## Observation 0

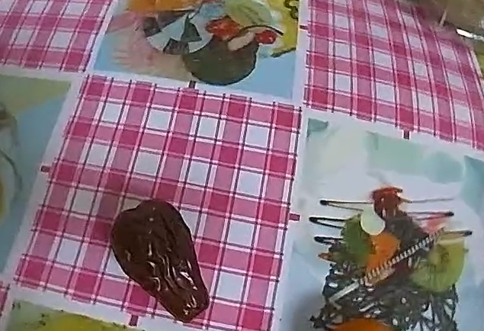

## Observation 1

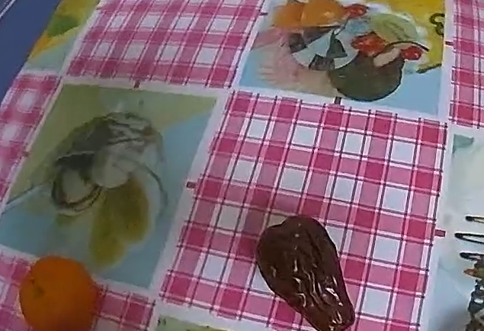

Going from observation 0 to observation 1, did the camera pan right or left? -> left
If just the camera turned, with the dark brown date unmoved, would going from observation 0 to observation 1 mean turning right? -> no
